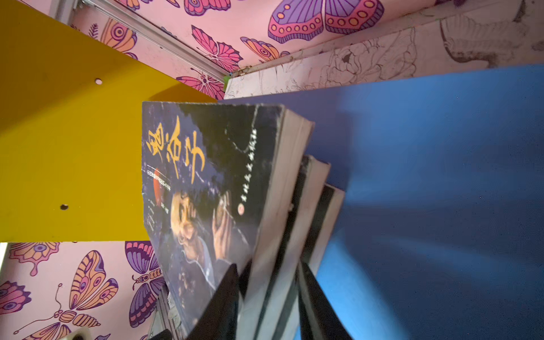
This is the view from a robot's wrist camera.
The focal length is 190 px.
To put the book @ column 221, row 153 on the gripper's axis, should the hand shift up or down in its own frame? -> Up.
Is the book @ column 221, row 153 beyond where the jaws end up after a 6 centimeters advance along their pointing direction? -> Nope.
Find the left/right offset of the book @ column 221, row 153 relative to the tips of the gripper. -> Left 0.022 meters.
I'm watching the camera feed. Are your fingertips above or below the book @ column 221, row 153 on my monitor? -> Below.
